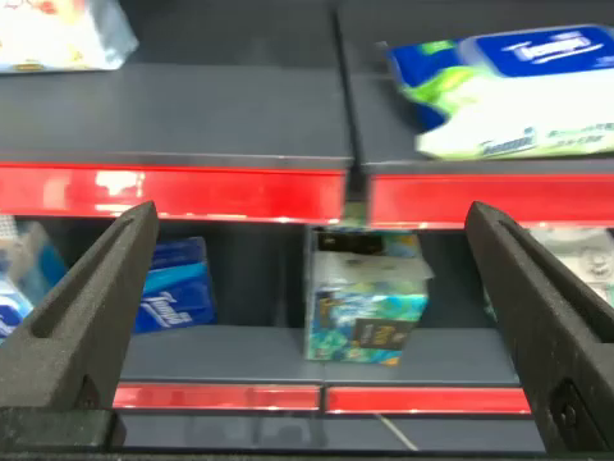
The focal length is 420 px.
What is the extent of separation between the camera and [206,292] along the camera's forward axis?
0.599m

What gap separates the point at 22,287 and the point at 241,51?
0.391 metres

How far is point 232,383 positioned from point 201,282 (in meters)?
0.154

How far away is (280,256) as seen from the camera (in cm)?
74.9

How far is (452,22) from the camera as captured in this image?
18.14 inches

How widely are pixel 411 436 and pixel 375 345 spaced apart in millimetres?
462

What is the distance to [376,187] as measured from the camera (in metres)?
0.296

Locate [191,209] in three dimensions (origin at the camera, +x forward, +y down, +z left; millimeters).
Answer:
(297, -15, 82)

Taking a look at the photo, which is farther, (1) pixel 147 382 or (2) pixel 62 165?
(1) pixel 147 382

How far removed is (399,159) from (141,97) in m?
0.215

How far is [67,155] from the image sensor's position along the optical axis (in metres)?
0.289

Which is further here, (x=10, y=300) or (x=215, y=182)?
(x=10, y=300)

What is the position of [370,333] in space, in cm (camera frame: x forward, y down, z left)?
(55.1, 13.3, -8.0)

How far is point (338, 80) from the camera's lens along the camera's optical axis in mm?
371

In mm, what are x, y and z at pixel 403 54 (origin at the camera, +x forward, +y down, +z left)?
(335, -136, -74)

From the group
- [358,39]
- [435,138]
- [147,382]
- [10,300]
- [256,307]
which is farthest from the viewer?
[256,307]

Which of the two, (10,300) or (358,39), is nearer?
(358,39)

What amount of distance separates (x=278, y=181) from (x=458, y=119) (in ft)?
0.399

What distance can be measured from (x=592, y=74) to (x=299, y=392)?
500mm

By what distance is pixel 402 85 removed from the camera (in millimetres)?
324

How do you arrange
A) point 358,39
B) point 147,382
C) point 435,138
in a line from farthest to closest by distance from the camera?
point 147,382, point 358,39, point 435,138

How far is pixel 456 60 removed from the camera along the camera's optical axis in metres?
0.306

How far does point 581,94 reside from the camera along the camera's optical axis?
27.7 cm
